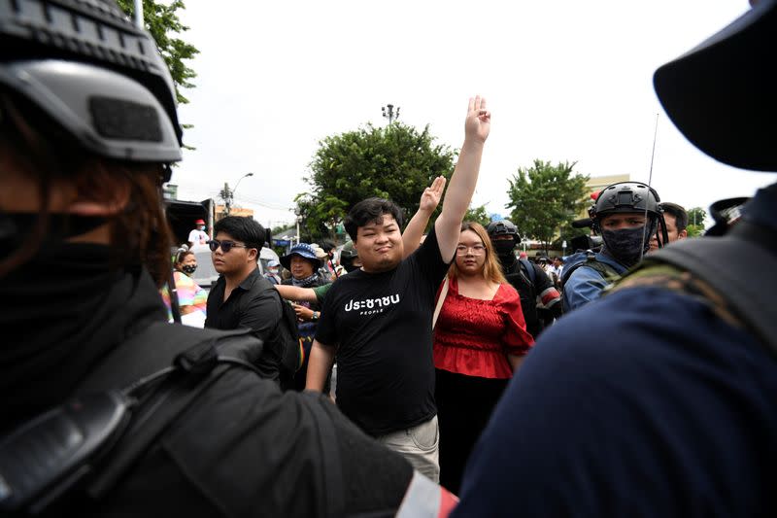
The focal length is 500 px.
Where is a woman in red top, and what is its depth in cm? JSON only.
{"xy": [473, 348], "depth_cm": 199.8}
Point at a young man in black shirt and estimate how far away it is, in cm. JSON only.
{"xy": [394, 313], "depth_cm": 163.3}
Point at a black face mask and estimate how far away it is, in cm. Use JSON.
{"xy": [627, 244], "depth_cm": 171.3}
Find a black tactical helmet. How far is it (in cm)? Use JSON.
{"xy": [625, 201], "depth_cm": 170.7}
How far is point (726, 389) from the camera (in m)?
0.542
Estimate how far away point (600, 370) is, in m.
0.564
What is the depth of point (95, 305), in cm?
66.2
